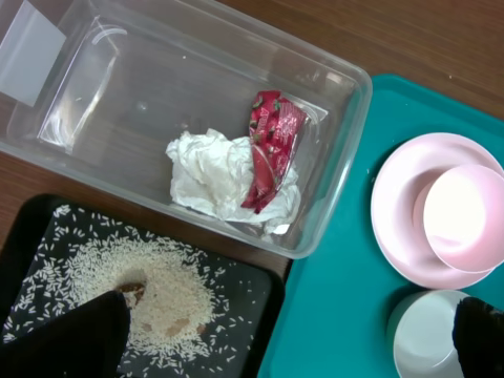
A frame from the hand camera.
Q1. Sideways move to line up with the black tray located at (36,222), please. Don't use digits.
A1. Left twenty-seven centimetres.

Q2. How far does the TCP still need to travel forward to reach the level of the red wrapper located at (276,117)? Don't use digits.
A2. Twenty-nine centimetres.

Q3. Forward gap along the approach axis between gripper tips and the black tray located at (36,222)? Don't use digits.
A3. Twenty-three centimetres.

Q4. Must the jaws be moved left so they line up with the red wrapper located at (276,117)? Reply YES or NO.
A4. YES.

